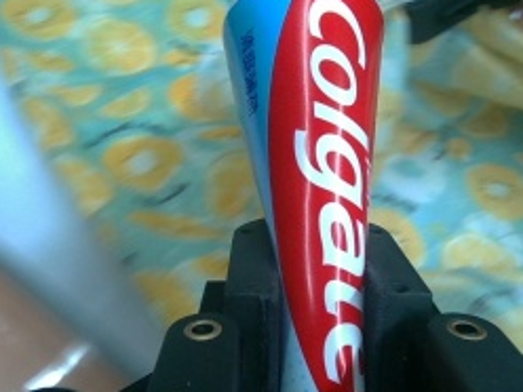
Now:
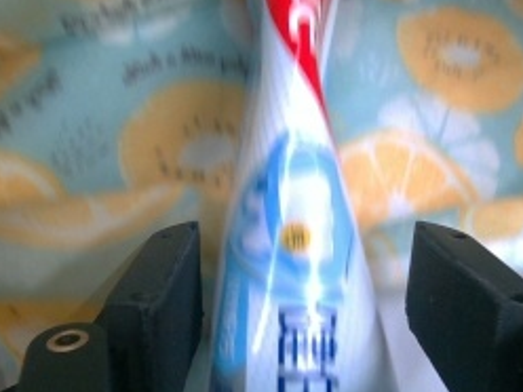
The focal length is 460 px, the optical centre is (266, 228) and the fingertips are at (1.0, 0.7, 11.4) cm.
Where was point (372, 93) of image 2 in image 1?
[455, 212]
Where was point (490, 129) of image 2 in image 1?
[517, 228]
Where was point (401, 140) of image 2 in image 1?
[474, 236]
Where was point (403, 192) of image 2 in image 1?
[480, 262]
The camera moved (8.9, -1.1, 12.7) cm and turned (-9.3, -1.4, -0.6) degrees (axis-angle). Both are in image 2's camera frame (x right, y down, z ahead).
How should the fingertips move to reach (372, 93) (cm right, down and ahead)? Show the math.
In image 1: (455, 212)
Lens distortion: small
With the camera's turn undone = (455, 212) rotated by (9.3, 1.4, 0.6) degrees = (473, 138)
Parallax in x = 473 - 372 = 101 px
Pixels from centre = 473 - 266 = 207 px
Depth = (focal length * move right - pixels from centre * move ahead) / parallax = (460 * 8.9 - 207 * 12.7) / 101 = (4094 - 2628.9) / 101 = 1465.1 / 101 = 14.5 cm
Right of the camera = (x - centre x) * depth / focal length = (372 - 266) * 14.5 / 460 = 3.3 cm
Down from the camera = (y - centre y) * depth / focal length = (93 - 228) * 14.5 / 460 = -4.3 cm
Offset = (right, down, depth) - fingertips = (3.3, -4.3, 14.5) - (1.0, 0.7, 11.4) = (2.3, -5.0, 3.1) cm
Between the fingers? no
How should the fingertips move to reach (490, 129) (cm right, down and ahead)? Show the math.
In image 1: (517, 228)
Lens distortion: small
With the camera's turn undone = (517, 228) rotated by (9.3, 1.4, 0.6) degrees = (536, 155)
Parallax in x = 536 - 490 = 46 px
Pixels from centre = 536 - 266 = 270 px
Depth = (focal length * move right - pixels from centre * move ahead) / parallax = (460 * 8.9 - 270 * 12.7) / 46 = (4094 - 3429) / 46 = 665 / 46 = 14.5 cm
Right of the camera = (x - centre x) * depth / focal length = (490 - 266) * 14.5 / 460 = 7.1 cm
Down from the camera = (y - centre y) * depth / focal length = (129 - 228) * 14.5 / 460 = -3.1 cm
Offset = (right, down, depth) - fingertips = (7.1, -3.1, 14.5) - (1.0, 0.7, 11.4) = (6.1, -3.8, 3.1) cm
Between the fingers? no
